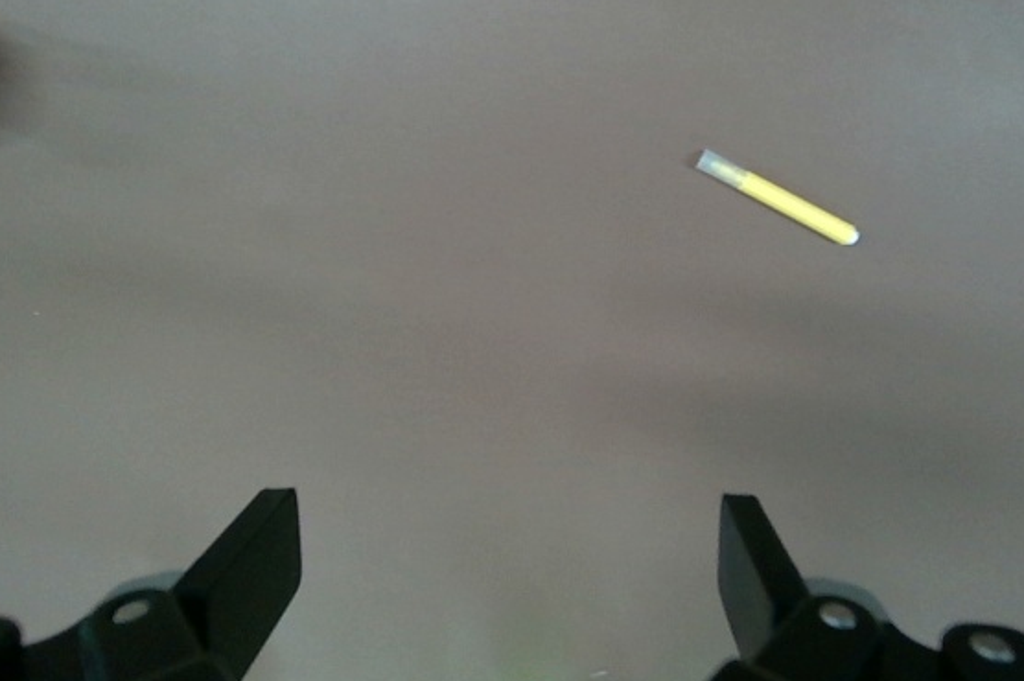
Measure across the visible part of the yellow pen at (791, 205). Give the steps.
Real span ≈ 13.5 cm
Opposite edges: (699, 156), (856, 240)
Span in pixels = √((856 - 699)² + (240 - 156)²) = 178 px
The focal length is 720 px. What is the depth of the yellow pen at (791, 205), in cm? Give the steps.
Depth = focal length × real span / span in pixels = 720 × 13.5 / 178 = 54.6 cm
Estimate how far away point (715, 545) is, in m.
0.599
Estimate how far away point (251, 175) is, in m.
0.552
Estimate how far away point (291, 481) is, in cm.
60.8
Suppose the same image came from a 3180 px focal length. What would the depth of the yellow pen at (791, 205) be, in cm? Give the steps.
Depth = focal length × real span / span in pixels = 3180 × 13.5 / 178 = 241.2 cm
